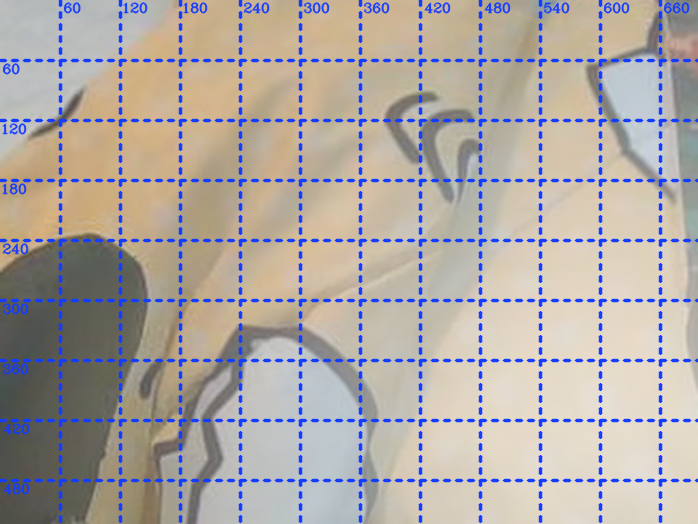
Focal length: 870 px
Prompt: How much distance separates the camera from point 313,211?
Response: 29.7 centimetres

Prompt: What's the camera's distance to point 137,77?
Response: 36.4 centimetres

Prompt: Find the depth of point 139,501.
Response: 30.6 centimetres

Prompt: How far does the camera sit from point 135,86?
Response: 35.9 centimetres

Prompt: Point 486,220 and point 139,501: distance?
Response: 16.2 centimetres

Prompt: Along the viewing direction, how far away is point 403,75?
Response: 32.6 centimetres

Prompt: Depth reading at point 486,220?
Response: 33.1 centimetres

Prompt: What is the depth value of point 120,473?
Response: 30.3 centimetres

